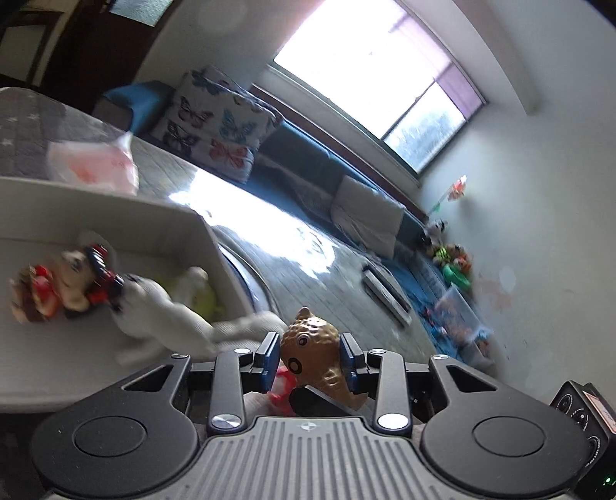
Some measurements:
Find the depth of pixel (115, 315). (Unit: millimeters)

Around 192 mm.

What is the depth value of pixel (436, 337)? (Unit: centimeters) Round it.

Somewhere near 163 cm.

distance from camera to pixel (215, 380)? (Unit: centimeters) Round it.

8 cm or so.

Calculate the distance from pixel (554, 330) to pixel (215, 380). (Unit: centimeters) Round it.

Approximately 213 cm.

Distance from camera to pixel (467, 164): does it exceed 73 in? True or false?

true

